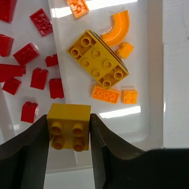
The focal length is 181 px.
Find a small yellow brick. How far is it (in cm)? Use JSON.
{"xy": [69, 125], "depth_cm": 13.1}
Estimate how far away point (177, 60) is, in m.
0.212
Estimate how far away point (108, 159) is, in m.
0.065
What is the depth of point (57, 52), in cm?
20.3
